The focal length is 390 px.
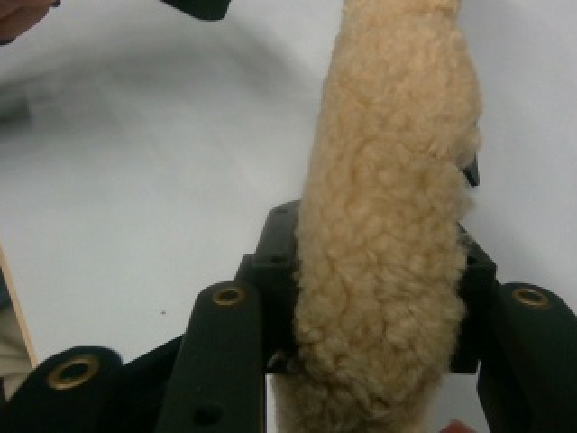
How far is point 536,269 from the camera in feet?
0.57

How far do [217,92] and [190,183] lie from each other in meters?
0.07

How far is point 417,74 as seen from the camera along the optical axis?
73 mm

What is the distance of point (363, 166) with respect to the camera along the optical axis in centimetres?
7.1

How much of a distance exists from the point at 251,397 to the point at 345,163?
4.1 centimetres

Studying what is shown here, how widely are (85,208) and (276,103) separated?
4.84 inches

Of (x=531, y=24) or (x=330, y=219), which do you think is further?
(x=531, y=24)

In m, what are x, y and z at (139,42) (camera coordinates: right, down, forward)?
(-0.103, -0.122, 0.280)

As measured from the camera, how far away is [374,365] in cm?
7.0

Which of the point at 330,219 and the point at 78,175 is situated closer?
the point at 330,219

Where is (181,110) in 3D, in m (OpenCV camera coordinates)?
(-0.065, -0.065, 0.246)

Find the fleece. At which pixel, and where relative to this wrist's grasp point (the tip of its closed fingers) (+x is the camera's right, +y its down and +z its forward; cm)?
(386, 181), offset (0.1, -1.3, -4.0)

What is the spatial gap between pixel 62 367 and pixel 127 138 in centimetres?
20.3

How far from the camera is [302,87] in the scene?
24.2 cm

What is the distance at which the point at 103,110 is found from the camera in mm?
255

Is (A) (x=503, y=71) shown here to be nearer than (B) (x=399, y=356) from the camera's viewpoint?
No

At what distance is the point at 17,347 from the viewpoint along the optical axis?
240mm

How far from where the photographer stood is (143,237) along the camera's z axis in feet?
0.69
